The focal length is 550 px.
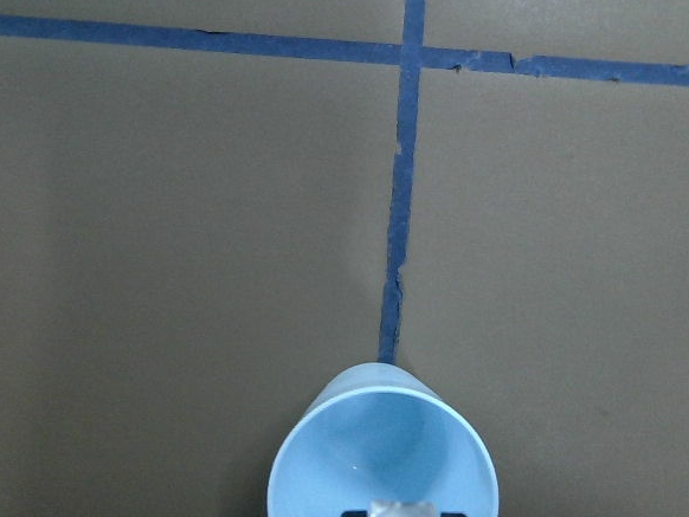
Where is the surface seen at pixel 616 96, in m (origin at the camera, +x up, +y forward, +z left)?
(0.078, 0.258, -0.130)

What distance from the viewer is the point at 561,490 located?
0.869 ft

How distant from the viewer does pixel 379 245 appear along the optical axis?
26.2 cm

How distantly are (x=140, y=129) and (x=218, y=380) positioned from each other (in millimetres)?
126

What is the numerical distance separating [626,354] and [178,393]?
21.7 centimetres

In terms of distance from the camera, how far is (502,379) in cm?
26.4

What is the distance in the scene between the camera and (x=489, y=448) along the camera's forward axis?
0.871 ft

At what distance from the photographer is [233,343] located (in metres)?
0.265

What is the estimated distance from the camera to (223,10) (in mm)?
260

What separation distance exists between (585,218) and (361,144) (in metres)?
0.113

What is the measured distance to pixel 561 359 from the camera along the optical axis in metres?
0.263

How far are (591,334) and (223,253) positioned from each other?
0.596 feet

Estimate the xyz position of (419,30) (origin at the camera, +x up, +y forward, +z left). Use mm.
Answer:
(109, 258, -36)

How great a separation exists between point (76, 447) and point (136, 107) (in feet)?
0.546

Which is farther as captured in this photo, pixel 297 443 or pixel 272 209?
pixel 272 209

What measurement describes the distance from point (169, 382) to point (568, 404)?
7.59 inches

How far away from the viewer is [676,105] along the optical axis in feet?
0.845

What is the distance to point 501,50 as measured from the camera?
0.847 ft

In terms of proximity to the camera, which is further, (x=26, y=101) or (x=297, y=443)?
(x=26, y=101)

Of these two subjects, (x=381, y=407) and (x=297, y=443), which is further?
(x=381, y=407)

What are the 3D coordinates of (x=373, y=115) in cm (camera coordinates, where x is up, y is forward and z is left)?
(6.9, 26.0, -1.4)
